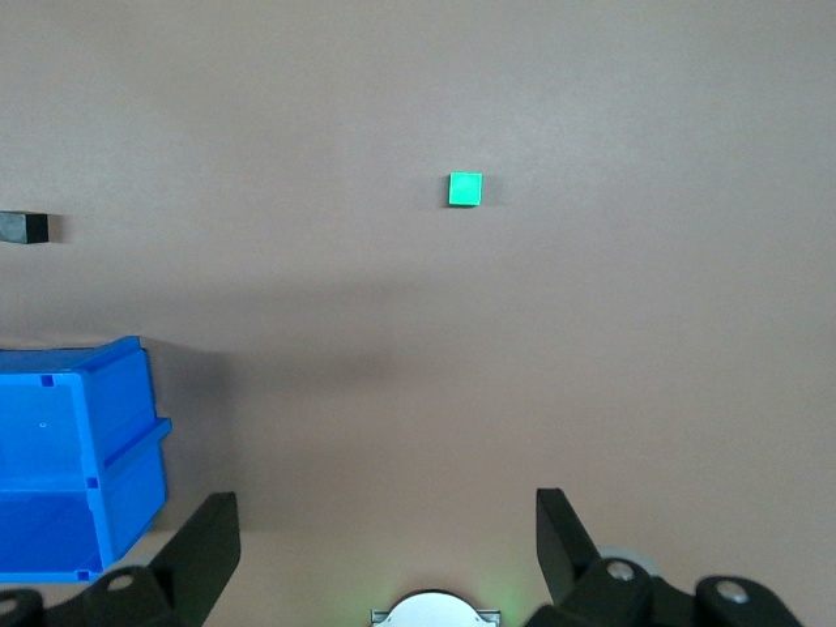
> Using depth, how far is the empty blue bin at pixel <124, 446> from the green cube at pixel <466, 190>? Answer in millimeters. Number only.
506
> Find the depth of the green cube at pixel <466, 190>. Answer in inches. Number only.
22.7
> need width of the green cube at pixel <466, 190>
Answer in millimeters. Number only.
39
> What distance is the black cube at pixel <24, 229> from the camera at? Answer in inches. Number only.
23.4
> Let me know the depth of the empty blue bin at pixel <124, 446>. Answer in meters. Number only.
0.600
